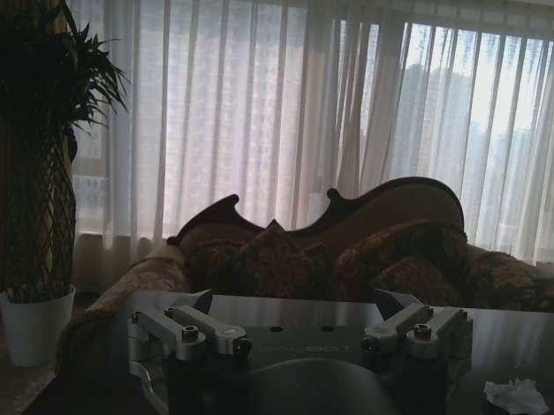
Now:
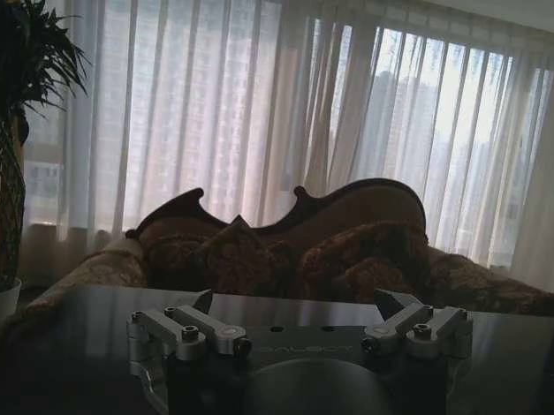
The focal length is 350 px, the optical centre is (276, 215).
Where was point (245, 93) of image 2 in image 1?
[274, 97]
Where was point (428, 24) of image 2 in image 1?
[459, 15]
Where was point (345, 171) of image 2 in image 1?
[377, 171]
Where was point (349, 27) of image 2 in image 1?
[376, 26]
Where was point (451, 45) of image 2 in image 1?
[484, 35]
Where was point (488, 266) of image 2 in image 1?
[534, 263]
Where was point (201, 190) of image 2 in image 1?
[236, 196]
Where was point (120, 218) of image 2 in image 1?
[160, 225]
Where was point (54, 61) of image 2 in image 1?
[98, 82]
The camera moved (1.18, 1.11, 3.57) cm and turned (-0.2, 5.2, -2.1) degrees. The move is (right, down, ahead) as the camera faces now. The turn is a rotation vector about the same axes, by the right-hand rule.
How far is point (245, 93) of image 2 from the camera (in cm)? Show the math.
In image 1: (274, 97)
Lens distortion: small
Without the rotation = (274, 97) rotated by (0.2, -5.2, 2.1) degrees = (246, 95)
Shift in y = 95 − 93 = 2 px, too small to triangulate
Depth ≈ 242.5 cm
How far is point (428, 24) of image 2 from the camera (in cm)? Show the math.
In image 1: (459, 15)
Lens distortion: small
Without the rotation = (459, 15) rotated by (0.2, -5.2, 2.1) degrees = (427, 28)
Shift in y = 28 − 24 = 4 px, too small to triangulate
Depth ≈ 260.2 cm
